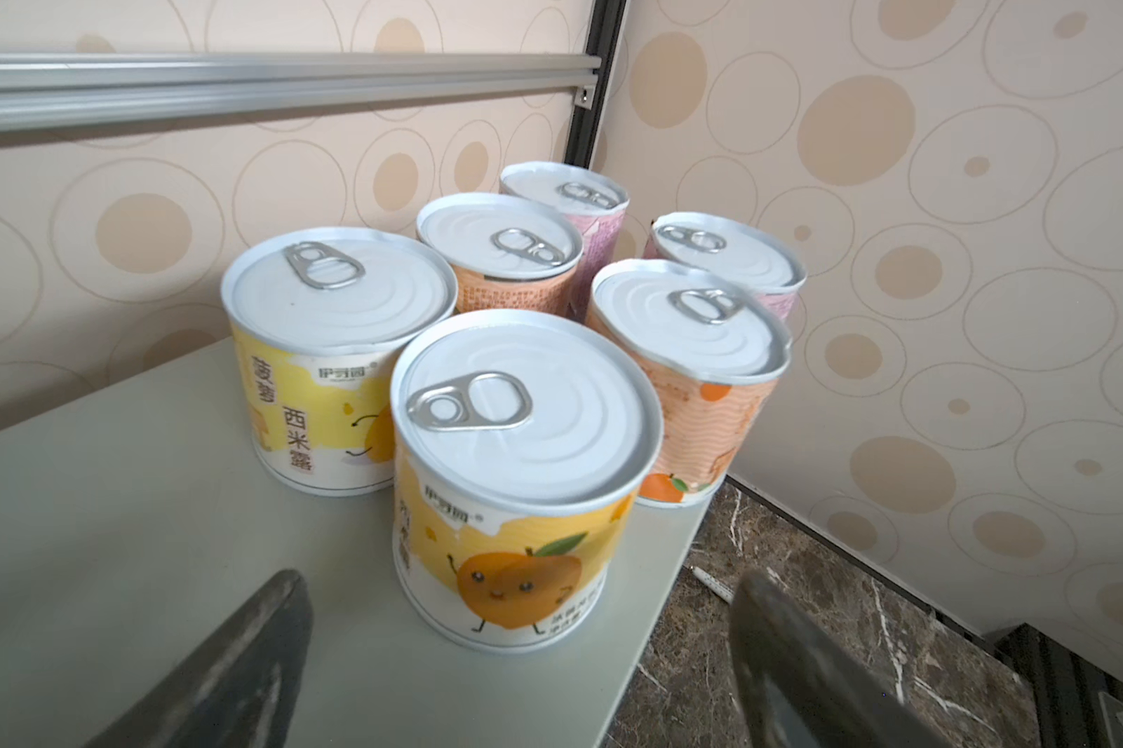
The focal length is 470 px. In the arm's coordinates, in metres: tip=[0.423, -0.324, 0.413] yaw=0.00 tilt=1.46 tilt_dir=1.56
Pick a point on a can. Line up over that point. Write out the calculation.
Can: at (527, 407)
Going straight down, the gripper lands at: (487, 718)
Error right in the image ≈ 0.002 m
Error up in the image ≈ 0.044 m
Image right, in the arm's axes = (cos(yaw), sin(yaw)) = (cos(0.00), sin(0.00)) = (1.000, 0.000)
Image up, in the arm's axes = (-sin(yaw), cos(yaw)) = (0.000, 1.000)
Move = error right × image right + error up × image up = 0.002 × (1.000, 0.000) + 0.044 × (0.000, 1.000) = (0.002, 0.044) m
Target = tip + move = (0.423, -0.324) + (0.002, 0.044) = (0.425, -0.280) m
Distance to move = √(0.002² + 0.044²) = 0.044 m
Lined up already (within 0.02 m)? 0.044 ≥ 0.02, so no
